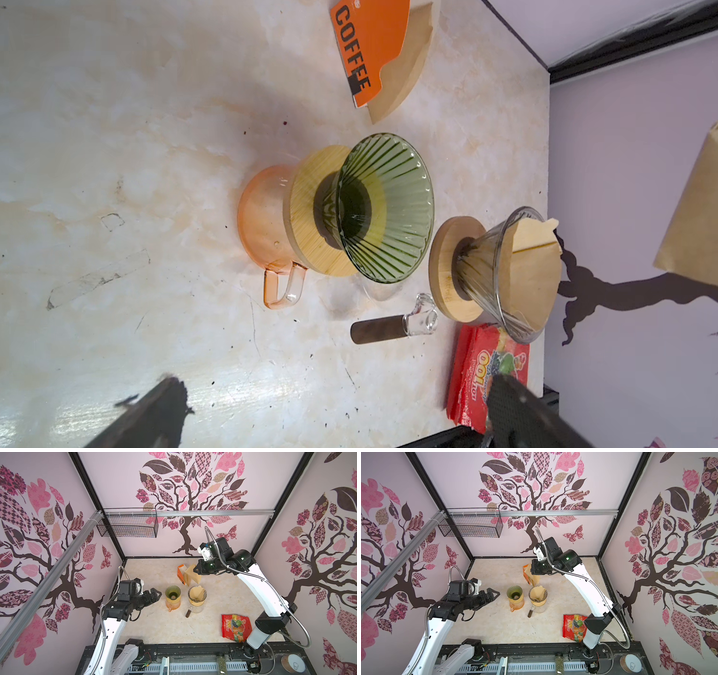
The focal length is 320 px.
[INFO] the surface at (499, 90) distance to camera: 64.4 cm
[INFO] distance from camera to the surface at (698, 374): 62.3 cm
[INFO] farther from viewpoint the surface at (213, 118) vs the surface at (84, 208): the surface at (213, 118)
